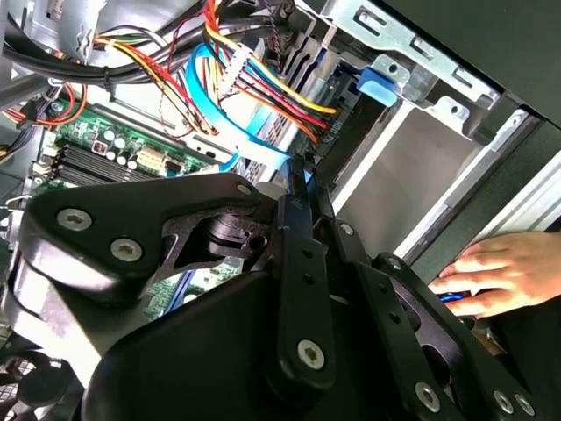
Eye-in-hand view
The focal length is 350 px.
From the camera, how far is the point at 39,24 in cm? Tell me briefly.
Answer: Close to 20 centimeters.
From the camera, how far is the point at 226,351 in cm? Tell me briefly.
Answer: Close to 7 centimeters.
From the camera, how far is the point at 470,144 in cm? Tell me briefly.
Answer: Close to 18 centimeters.
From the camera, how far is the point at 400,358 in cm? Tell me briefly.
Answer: Close to 7 centimeters.
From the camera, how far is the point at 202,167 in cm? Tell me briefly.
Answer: Close to 31 centimeters.
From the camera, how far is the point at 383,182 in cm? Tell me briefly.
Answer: Close to 26 centimeters.
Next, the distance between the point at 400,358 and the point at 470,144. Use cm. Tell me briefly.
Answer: Roughly 14 centimeters.
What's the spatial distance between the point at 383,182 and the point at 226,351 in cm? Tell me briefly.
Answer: About 22 centimeters.
